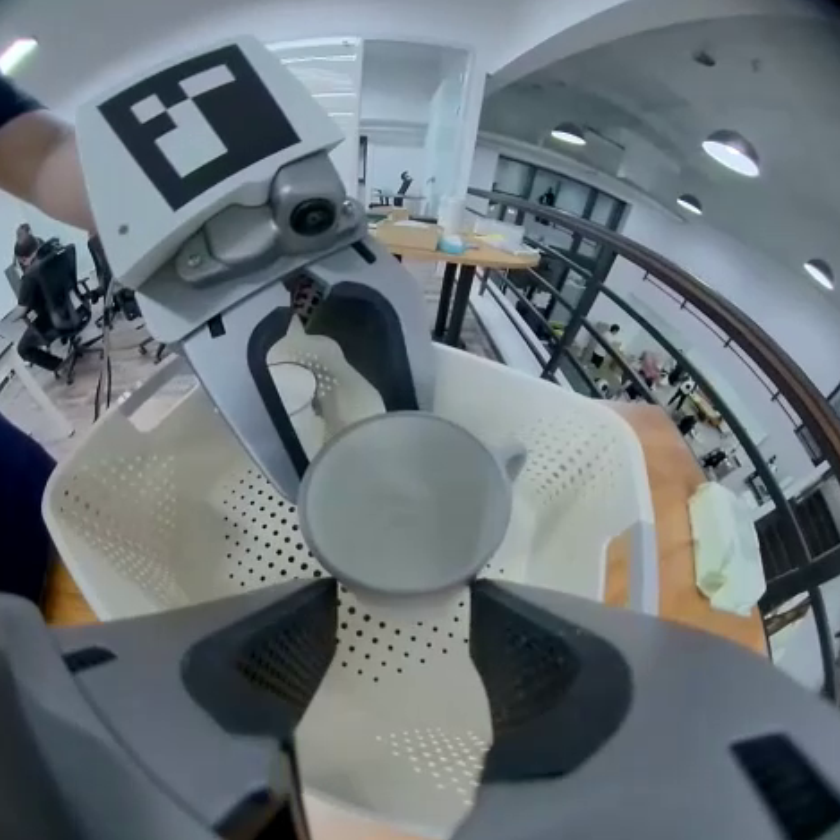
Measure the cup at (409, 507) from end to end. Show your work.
Real size ≈ 7.7 cm
Opposite edges: (308, 470), (500, 540)
Size in pixels = √((500 - 308)² + (540 - 470)²) = 204 px
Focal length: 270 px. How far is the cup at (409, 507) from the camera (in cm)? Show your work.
Distance from the camera = focal length · real size / size in pixels = 270 · 7.7 / 204 = 10.2 cm
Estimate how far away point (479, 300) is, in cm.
212.2
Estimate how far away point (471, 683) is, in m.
0.178
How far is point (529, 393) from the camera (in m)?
0.192
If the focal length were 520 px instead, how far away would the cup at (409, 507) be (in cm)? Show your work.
Distance from the camera = focal length · real size / size in pixels = 520 · 7.7 / 204 = 19.6 cm
